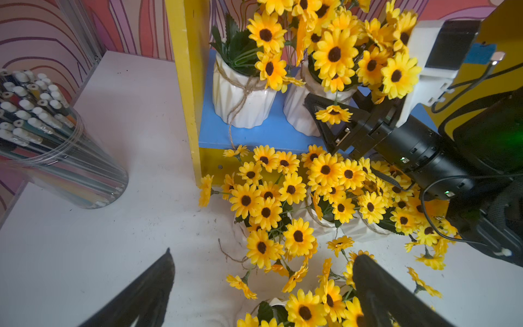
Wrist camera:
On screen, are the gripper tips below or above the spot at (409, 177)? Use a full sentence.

In the frame, the gripper tips are below the spot at (409, 177).

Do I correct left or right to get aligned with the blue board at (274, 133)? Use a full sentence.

The blue board at (274, 133) lies to the gripper's right.

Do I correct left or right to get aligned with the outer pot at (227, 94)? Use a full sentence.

The outer pot at (227, 94) lies to the gripper's left.

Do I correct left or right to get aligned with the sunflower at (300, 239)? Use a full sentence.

The sunflower at (300, 239) lies to the gripper's right.

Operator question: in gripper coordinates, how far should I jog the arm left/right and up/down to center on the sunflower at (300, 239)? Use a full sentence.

In gripper coordinates, pointing the fingers straight at the sunflower at (300, 239) calls for a shift of 1.7 inches right and 3.2 inches down.

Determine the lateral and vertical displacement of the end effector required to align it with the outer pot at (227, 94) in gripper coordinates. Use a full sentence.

To line the gripper up with the outer pot at (227, 94) in its own frame, it should move 1.7 inches left and 2.1 inches up.

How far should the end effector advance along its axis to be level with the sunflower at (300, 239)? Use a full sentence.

The gripper's remaining advance to be level with the sunflower at (300, 239) is 3.4 inches.

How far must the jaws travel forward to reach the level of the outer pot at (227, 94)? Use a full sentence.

The outer pot at (227, 94) lies ahead of the gripper tips, along the gripper axis, by 6.9 inches.

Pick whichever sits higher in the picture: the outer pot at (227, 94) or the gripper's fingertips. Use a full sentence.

The outer pot at (227, 94) is higher in the picture.

